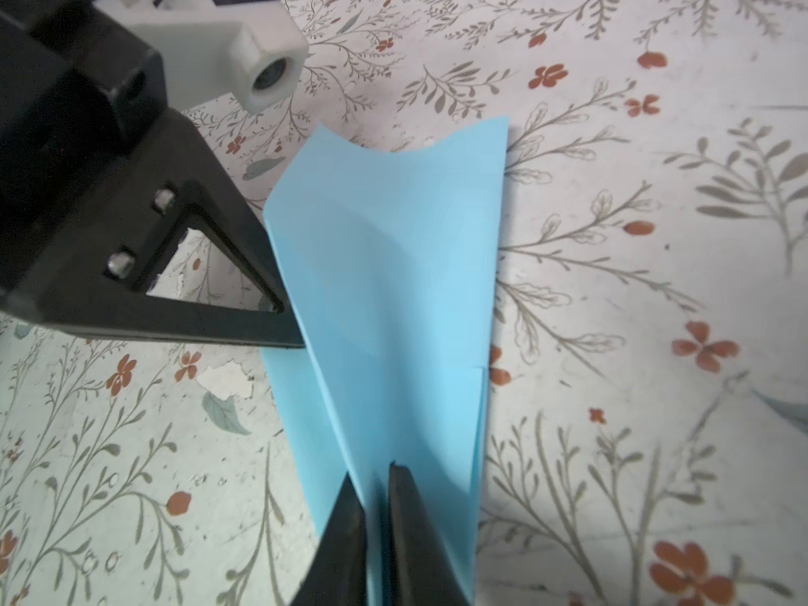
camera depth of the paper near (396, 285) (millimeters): 131
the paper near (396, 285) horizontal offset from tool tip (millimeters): 8 to the right
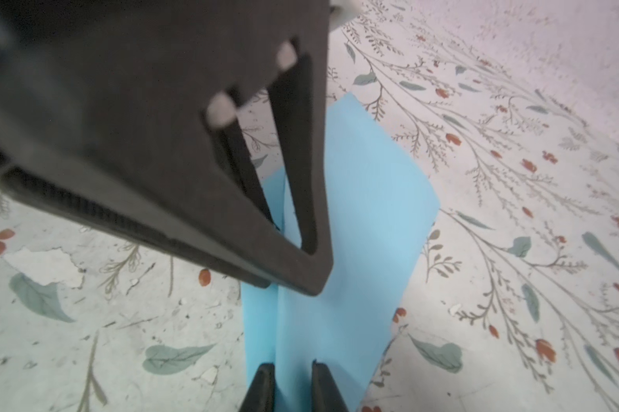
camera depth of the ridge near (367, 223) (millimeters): 157
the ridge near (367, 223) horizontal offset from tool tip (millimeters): 45 to the right
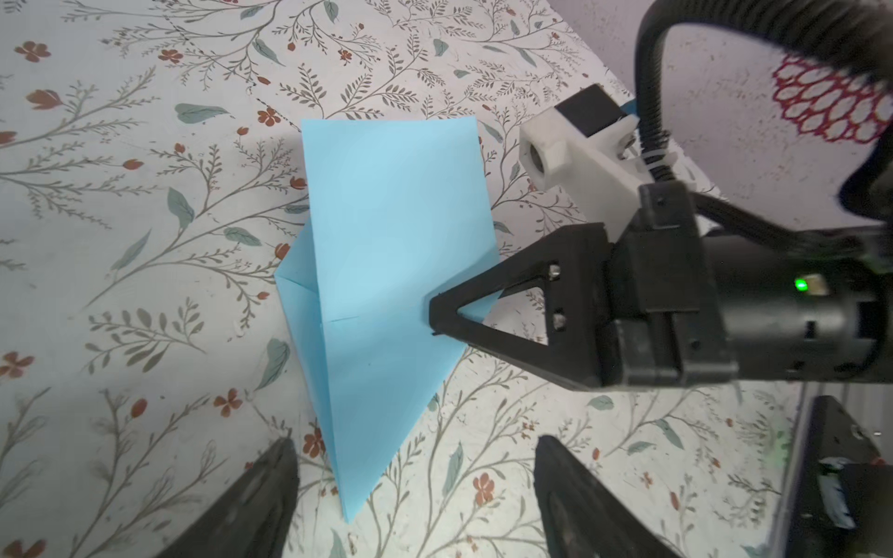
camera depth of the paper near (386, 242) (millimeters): 175
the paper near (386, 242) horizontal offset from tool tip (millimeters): 17 to the left
